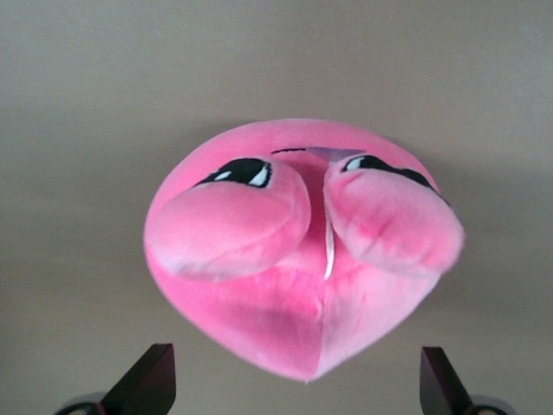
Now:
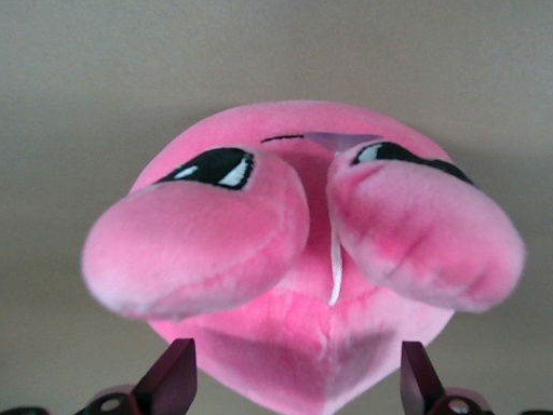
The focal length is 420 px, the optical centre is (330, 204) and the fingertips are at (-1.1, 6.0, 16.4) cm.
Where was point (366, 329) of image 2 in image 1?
[352, 298]
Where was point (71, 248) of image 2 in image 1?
[94, 242]
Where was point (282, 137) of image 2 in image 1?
[288, 150]
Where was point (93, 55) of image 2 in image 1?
[120, 75]
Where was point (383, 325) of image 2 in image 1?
[366, 297]
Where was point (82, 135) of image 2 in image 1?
[109, 144]
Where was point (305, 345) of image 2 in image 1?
[305, 311]
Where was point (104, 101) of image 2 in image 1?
[129, 114]
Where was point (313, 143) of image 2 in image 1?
[313, 155]
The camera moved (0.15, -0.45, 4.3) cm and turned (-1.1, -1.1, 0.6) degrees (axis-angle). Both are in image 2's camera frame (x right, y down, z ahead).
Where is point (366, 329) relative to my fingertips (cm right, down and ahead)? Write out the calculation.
Match in image 1: (352, 298)
Lens distortion: small
Corrected for the turn = (352, 298) rotated by (1.1, 1.1, -0.6) degrees = (361, 289)
Shift in y = 289 - 329 = -40 px
Pixels from centre = 289 - 204 = 85 px
Depth = (focal length * move down - pixels from centre * move ahead) / shift = (420 * (-0.45) - 85 * 4.3) / (-40) = (-189 - 365.5) / (-40) = -554.5 / (-40) = 13.9 cm
Right of the camera = (x - centre x) * depth / focal length = (366 - 330) * 13.9 / 420 = 1.2 cm
Down from the camera = (y - centre y) * depth / focal length = (329 - 204) * 13.9 / 420 = 4.1 cm
Offset = (right, down, depth) - fingertips = (1.2, 4.1, 13.9) - (-1.1, 6.0, 16.4) = (2.3, -1.9, -2.5) cm
Would the fingertips close on that exact spot? no
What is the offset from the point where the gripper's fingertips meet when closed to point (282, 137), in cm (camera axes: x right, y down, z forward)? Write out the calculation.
Match in image 1: (288, 150)
Lens distortion: small
Corrected for the turn = (288, 150) rotated by (1.1, 1.1, -0.6) degrees = (295, 142)
Shift in x = 295 - 282 = 13 px
Pixels from centre = 295 - 330 = -35 px
Depth = (focal length * move right - pixels from centre * move ahead) / shift = (420 * 0.15 - (-35) * 4.3) / 13 = (63 - (-150.5)) / 13 = 213.5 / 13 = 16.4 cm
Right of the camera = (x - centre x) * depth / focal length = (282 - 330) * 16.4 / 420 = -1.9 cm
Down from the camera = (y - centre y) * depth / focal length = (137 - 204) * 16.4 / 420 = -2.6 cm
Offset = (right, down, depth) - fingertips = (-1.9, -2.6, 16.4) - (-1.1, 6.0, 16.4) = (-0.8, -8.6, 0.0) cm
Would the fingertips close on that exact spot? no
